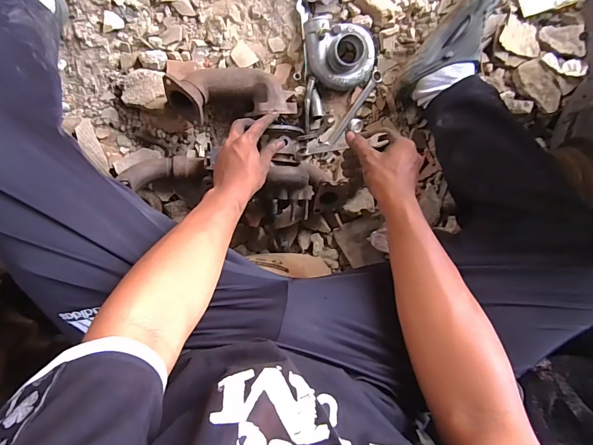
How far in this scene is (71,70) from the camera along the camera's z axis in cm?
68.1

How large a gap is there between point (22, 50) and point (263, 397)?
1.816 feet

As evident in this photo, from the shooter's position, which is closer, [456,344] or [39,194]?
[39,194]

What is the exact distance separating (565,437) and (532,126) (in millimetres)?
583

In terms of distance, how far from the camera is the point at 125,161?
70.6 cm

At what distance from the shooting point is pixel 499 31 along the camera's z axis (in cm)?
77.6

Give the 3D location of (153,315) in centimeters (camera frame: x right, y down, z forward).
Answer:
(-12.7, 8.2, 30.9)

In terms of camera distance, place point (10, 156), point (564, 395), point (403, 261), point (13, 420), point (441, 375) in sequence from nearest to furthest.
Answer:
point (13, 420) → point (10, 156) → point (441, 375) → point (403, 261) → point (564, 395)

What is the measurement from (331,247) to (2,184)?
0.60 metres

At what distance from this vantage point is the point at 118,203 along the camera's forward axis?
1.348ft

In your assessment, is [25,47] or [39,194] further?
[25,47]

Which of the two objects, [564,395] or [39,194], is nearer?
[39,194]

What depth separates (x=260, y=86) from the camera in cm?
66.5

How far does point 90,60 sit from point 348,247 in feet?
2.12

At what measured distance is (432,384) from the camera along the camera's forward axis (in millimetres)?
396

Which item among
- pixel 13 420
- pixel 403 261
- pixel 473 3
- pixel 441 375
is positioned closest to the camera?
pixel 13 420

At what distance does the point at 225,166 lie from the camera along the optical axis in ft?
1.71

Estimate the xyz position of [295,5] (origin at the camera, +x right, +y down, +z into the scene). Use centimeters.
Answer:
(-0.5, -43.8, 73.7)

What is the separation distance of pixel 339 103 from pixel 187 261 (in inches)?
21.59

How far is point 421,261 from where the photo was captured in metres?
0.44

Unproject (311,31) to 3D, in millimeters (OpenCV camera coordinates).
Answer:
(27, -371, 712)

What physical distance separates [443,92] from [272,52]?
344mm

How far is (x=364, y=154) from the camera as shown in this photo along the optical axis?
1.658 ft
